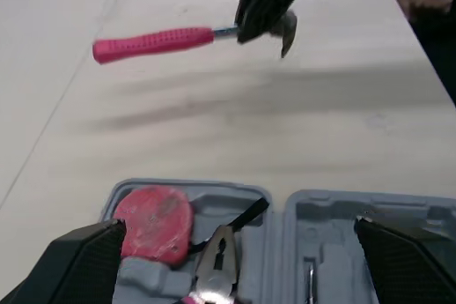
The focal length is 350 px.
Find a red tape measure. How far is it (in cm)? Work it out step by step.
Pixel: (154, 226)
Edge pixels: (113, 216), (192, 229)
Size in pixels = sqrt((192 - 113)^2 + (229 - 216)^2) = 80 px
Physical size ≈ 5.7 cm
Depth = focal length * physical size / size in pixels = 350 * 5.7 / 80 = 24.9 cm
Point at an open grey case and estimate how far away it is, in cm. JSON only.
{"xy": [330, 252], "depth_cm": 21.2}
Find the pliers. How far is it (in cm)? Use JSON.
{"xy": [213, 291], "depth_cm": 20.3}
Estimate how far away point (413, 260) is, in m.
0.072
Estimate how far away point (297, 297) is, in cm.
19.7
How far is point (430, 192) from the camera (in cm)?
25.5
